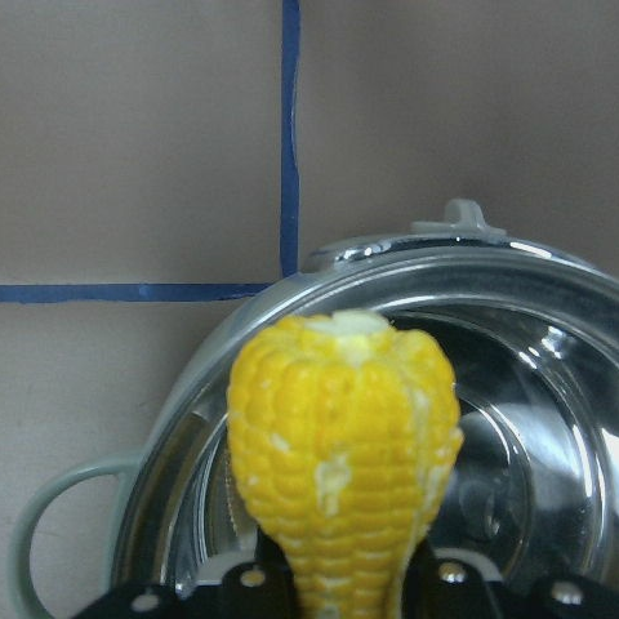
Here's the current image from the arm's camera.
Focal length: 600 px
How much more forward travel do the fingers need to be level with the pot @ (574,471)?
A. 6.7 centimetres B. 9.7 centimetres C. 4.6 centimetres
B
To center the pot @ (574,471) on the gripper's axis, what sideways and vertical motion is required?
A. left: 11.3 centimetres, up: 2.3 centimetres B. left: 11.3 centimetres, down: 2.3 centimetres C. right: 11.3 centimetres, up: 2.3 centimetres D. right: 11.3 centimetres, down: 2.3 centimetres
D
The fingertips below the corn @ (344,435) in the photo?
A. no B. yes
B
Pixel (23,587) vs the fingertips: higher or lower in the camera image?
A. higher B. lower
B
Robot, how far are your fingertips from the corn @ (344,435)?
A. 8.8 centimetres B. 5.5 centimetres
B
